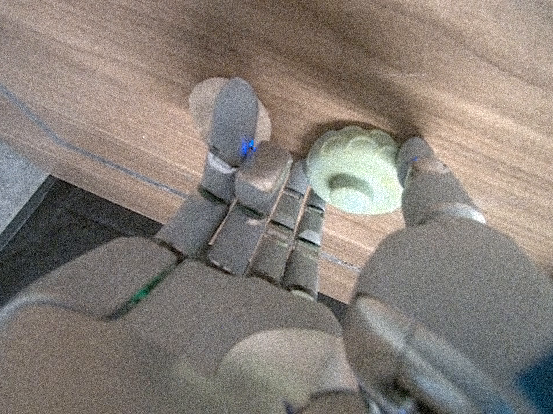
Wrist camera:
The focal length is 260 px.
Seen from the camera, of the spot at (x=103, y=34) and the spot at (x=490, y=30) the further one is the spot at (x=103, y=34).
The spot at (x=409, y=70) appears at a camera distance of 10.3 cm.
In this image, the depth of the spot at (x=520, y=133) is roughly 10.6 cm.
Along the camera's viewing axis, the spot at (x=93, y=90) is 20.8 cm out.
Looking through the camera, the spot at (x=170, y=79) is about 16.2 cm away.
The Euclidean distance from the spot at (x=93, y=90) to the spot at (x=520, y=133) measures 27.0 cm.
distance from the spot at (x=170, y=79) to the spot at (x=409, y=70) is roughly 13.4 cm
